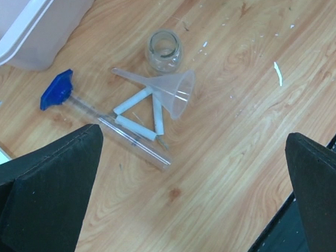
Q: left shift needed to align gripper with the funnel at (174, 91)?
A: yes
Q: How much more forward travel do the fingers need to be level with the funnel at (174, 91)?
A: 16.5 cm
